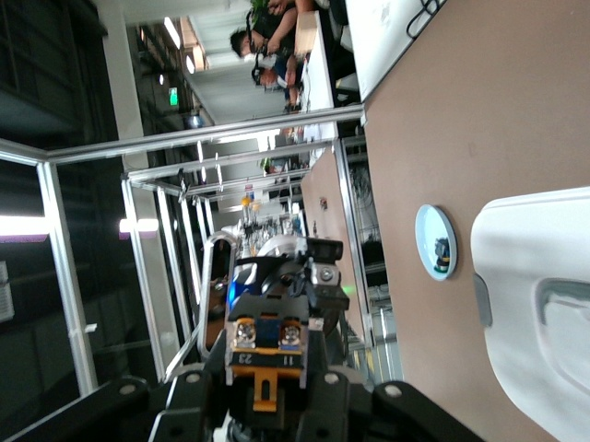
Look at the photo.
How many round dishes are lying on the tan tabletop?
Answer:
There is one round dish on the tabletop.
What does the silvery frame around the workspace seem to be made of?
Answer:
Metal, probably aluminium
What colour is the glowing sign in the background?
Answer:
Green
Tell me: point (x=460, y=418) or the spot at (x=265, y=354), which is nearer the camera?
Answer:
spot at (x=265, y=354)
